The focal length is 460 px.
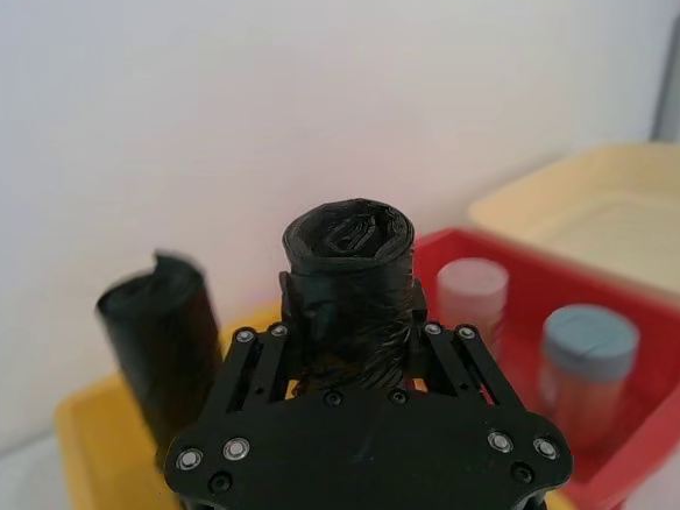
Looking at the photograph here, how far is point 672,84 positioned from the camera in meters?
0.742

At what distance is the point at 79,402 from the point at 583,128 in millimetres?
672

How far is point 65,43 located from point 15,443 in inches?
10.54

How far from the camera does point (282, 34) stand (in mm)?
338

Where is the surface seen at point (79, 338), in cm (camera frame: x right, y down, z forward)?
(-18.5, 5.9, 32.9)

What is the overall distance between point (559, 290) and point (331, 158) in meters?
0.216

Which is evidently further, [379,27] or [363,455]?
[379,27]

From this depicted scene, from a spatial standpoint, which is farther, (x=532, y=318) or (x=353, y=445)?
(x=532, y=318)

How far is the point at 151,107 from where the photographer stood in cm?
30.6

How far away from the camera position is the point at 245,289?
0.394 metres

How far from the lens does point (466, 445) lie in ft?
0.343

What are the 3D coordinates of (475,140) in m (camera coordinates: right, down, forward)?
(0.154, -0.130, 0.513)

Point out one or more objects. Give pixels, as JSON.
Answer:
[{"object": "garbage bag", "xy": [351, 232]}]

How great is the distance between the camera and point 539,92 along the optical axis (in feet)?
1.796

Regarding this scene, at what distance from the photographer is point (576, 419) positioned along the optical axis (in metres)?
0.267

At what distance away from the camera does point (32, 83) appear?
0.263 m

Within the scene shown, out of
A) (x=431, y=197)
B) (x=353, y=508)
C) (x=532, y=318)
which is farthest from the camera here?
(x=431, y=197)

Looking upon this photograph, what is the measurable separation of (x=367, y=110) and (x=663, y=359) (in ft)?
0.969
